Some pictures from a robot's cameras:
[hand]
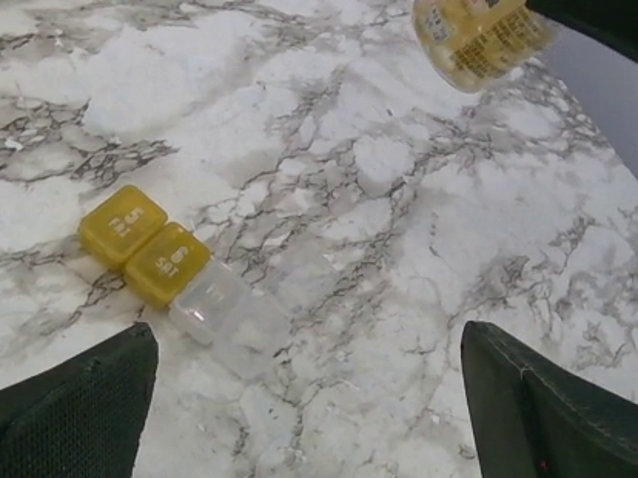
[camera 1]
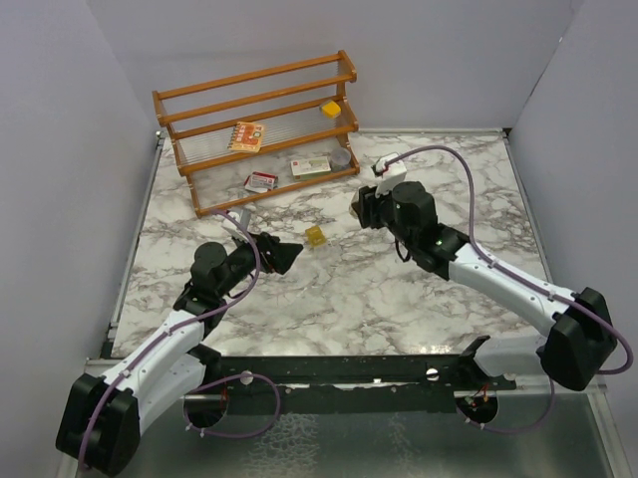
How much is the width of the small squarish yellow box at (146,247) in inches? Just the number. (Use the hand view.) 1.1
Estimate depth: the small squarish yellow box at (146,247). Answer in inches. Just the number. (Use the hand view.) 11.9
